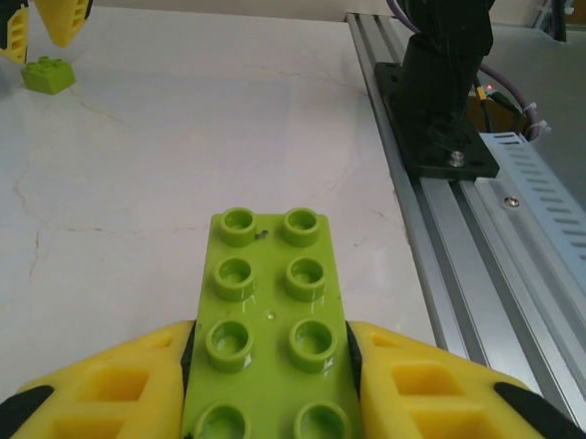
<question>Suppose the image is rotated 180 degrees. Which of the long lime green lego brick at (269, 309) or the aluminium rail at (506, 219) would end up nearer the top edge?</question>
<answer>The long lime green lego brick</answer>
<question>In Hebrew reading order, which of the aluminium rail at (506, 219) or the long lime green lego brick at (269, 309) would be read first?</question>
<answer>The aluminium rail</answer>
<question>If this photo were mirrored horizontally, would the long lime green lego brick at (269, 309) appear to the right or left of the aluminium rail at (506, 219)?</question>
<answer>Right</answer>
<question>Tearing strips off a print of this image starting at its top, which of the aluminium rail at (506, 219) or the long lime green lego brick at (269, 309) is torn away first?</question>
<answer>The aluminium rail</answer>
